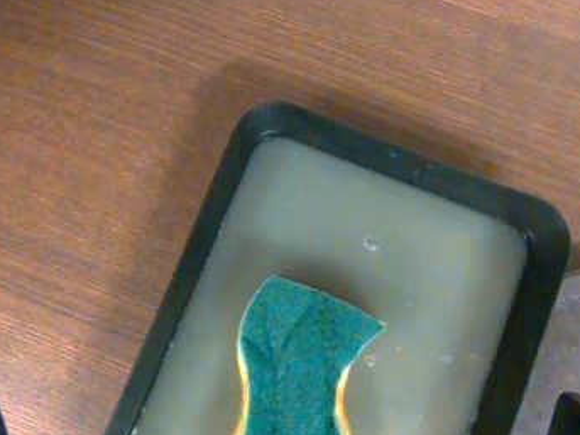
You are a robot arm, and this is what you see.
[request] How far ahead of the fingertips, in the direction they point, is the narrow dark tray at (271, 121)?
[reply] 24.3 cm
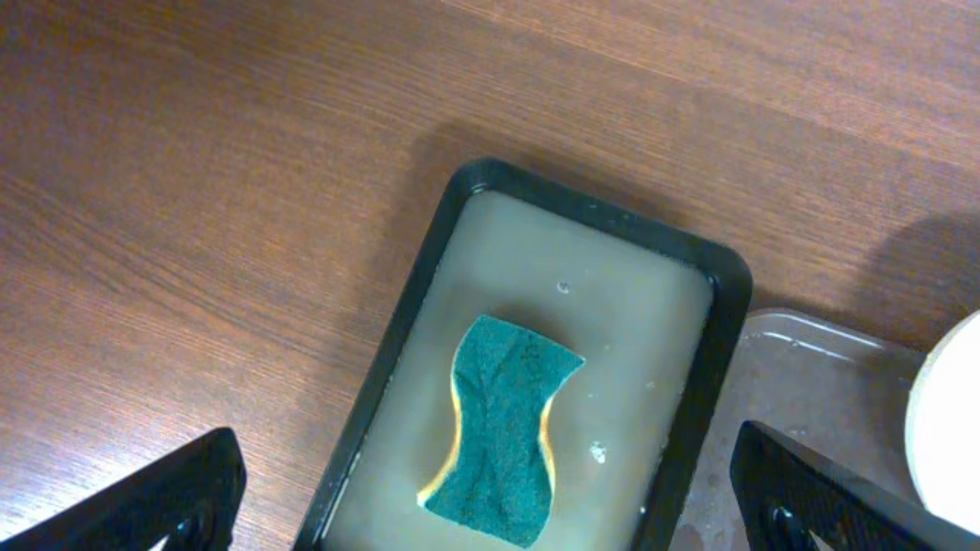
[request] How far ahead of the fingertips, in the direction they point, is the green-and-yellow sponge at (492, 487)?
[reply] 12.4 cm
